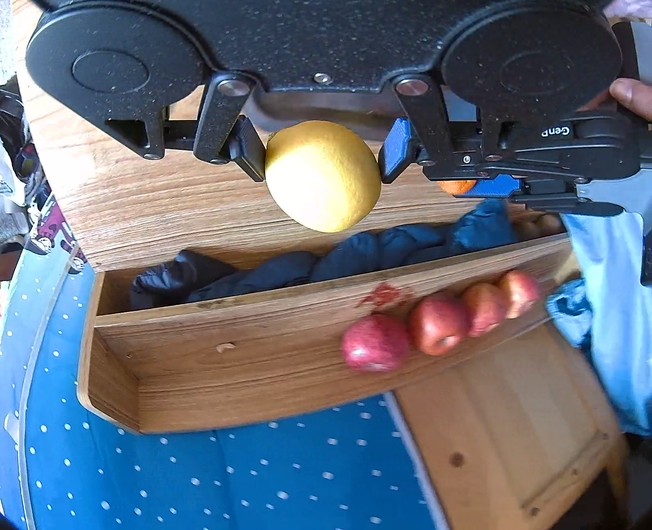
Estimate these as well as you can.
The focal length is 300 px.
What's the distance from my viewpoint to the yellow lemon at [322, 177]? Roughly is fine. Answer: 0.12 metres
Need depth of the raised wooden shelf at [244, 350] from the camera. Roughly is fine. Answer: 0.29 metres
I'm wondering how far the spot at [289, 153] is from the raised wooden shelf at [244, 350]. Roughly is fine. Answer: 0.23 metres
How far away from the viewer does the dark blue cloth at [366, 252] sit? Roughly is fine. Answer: 0.32 metres
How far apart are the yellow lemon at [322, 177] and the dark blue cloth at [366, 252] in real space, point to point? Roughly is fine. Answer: 0.20 metres
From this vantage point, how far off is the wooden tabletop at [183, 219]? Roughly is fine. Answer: 0.25 metres
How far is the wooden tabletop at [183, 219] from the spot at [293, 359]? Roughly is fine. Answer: 0.19 metres
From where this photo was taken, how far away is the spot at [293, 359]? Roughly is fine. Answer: 0.32 metres
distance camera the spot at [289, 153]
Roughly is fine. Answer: 0.12 metres
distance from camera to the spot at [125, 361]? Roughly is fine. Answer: 0.25 metres
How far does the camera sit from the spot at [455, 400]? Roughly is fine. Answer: 0.31 metres
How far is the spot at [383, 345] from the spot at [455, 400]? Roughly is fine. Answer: 0.14 metres
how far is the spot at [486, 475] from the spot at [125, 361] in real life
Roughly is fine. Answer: 0.41 metres
